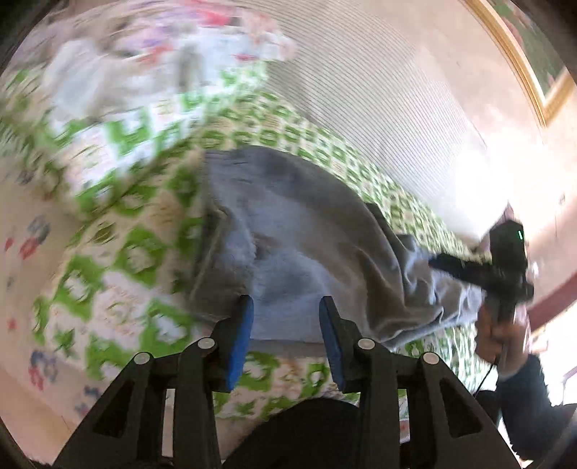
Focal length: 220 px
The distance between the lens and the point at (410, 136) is 0.523 m.
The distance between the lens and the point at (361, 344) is 0.076 m.
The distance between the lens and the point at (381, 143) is 0.565 m.
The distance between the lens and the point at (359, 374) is 0.065 m.
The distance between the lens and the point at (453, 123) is 0.447 m.
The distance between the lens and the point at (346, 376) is 0.065 m.
